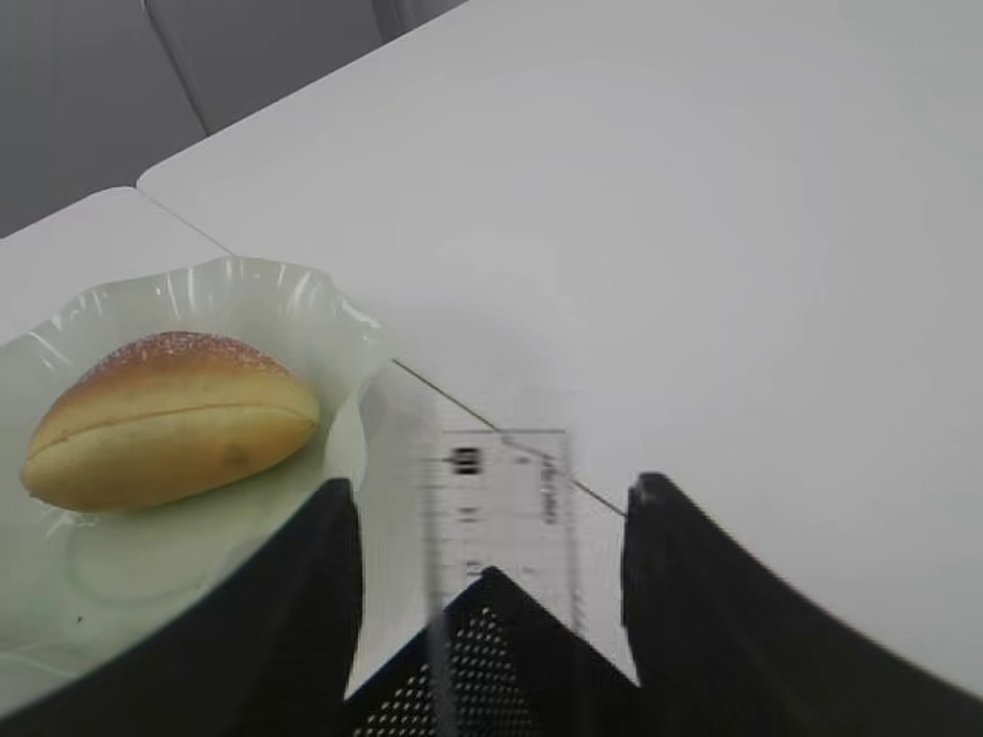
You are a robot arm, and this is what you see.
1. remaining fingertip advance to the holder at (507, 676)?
Approximately 0.020 m
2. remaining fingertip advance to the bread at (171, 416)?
Approximately 0.163 m
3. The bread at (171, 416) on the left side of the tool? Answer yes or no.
Yes
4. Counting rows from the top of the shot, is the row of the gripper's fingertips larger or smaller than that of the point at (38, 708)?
Smaller
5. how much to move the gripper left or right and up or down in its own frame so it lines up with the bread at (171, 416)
Left: 0.122 m, then down: 0.078 m
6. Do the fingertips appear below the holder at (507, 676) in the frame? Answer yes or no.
No
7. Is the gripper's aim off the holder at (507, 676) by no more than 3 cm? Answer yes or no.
No
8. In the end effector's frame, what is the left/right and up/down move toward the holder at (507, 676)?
Right: 0.005 m, then down: 0.062 m
